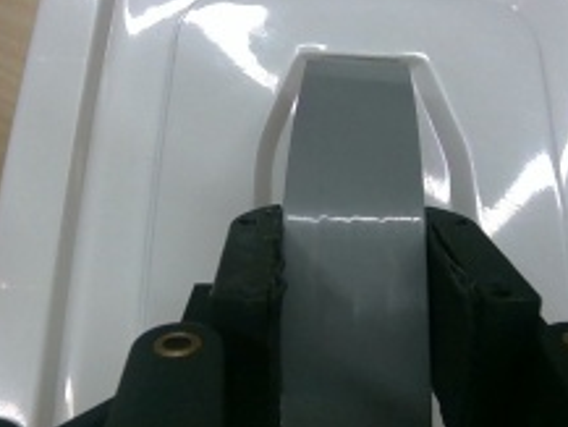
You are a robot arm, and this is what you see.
In terms of distance from the camera, does the surface at (64, 22) exceed the surface at (459, 250)? yep
is the surface at (137, 389) more distant from the lens than the surface at (480, 252) nope
Compute the depth of the surface at (367, 373) in camera coordinates. Reply in plain English. Seen from the camera, the surface at (367, 373) lies at a depth of 8.6 cm.
